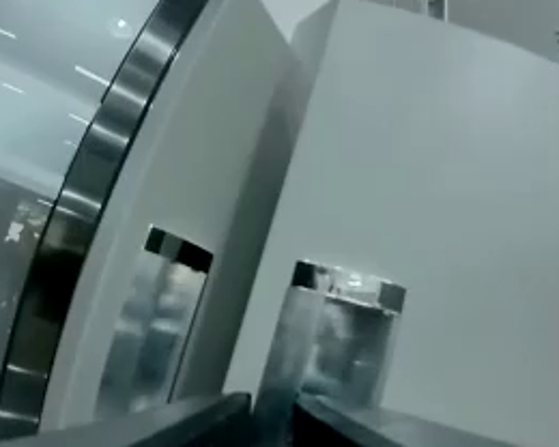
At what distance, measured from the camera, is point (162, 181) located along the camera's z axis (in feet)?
0.45

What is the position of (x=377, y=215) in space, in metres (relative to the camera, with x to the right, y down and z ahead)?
(0.041, -0.003, 0.134)

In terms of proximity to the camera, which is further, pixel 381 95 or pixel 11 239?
pixel 11 239

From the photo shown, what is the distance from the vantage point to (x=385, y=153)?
139 mm

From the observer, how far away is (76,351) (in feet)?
0.36

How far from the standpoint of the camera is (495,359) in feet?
0.40

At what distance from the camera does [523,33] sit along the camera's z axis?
0.856 ft

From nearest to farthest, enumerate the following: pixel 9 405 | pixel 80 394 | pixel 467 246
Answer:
pixel 80 394 → pixel 467 246 → pixel 9 405

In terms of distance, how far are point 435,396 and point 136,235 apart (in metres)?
0.14

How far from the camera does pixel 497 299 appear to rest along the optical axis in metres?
0.12

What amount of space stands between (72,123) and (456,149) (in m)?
0.75

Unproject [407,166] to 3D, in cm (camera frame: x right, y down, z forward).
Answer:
(5.7, -2.5, 13.8)

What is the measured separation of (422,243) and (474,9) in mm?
372

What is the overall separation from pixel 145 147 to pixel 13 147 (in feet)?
2.13

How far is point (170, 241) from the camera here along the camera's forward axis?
0.462 ft

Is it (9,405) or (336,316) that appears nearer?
(336,316)

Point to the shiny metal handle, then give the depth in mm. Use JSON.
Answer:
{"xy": [332, 325], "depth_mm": 124}

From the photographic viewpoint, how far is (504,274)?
5.01 inches
